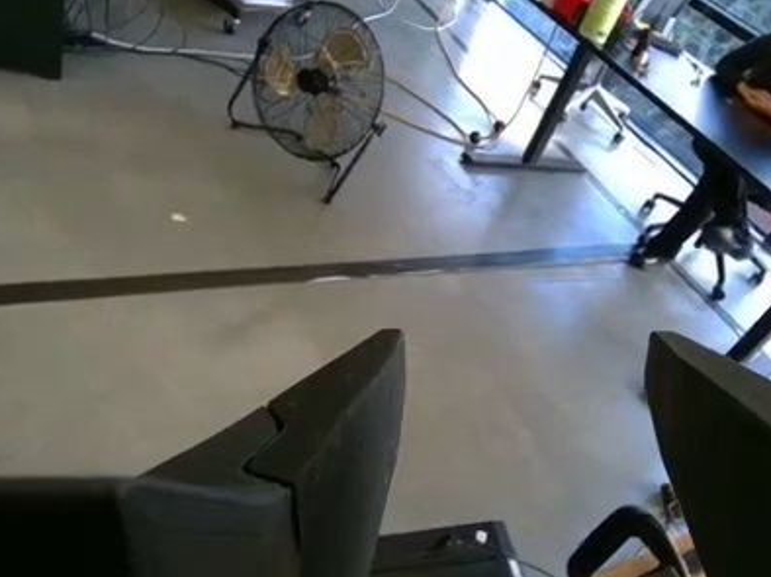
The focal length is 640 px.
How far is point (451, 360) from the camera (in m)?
1.894
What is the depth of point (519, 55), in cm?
426.4
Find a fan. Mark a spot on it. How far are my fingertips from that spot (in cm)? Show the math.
Where the fingertips would meet: at (524, 357), depth ≈ 11.0 cm
Fan: at (314, 77), depth ≈ 221.5 cm
Forward = object depth − fingertip depth = 221.5 − 11.0 = 210.5 cm
Right of the fingertips ≈ -54.1 cm
Down from the fingertips ≈ -61.3 cm
Straight-line distance = √(forward² + right² + down²) = √(210.5² + (-54.1)² + (-61.3)²) = 225.8 cm
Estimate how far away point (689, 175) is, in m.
3.657
